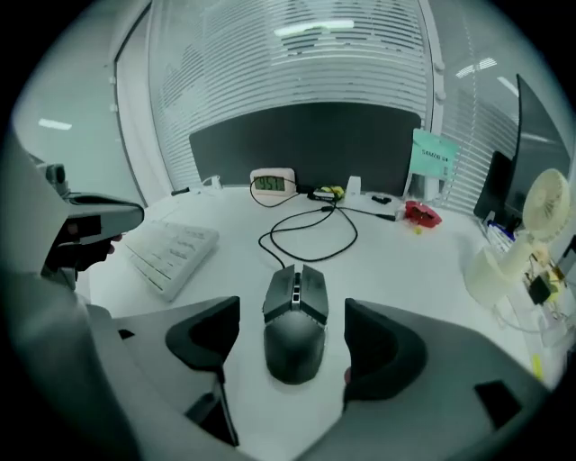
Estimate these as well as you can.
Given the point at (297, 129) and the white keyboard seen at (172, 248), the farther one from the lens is the point at (297, 129).
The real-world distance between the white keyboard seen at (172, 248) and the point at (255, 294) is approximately 19.6 centimetres.
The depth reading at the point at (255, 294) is 17.3 centimetres.
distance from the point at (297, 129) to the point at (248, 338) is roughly 46.8 centimetres
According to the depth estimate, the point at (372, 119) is 26.0 centimetres from the camera.
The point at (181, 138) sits 52.3 centimetres from the camera.
